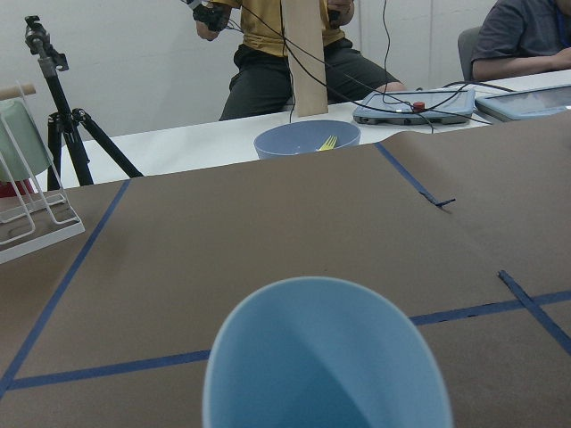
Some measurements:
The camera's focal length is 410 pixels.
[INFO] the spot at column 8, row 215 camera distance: 465 millimeters
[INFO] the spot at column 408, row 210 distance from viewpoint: 454 millimeters
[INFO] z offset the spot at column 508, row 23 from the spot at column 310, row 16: 206 millimeters
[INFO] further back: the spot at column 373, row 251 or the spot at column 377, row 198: the spot at column 377, row 198
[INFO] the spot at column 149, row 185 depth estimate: 534 millimeters
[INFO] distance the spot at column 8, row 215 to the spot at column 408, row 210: 446 millimeters
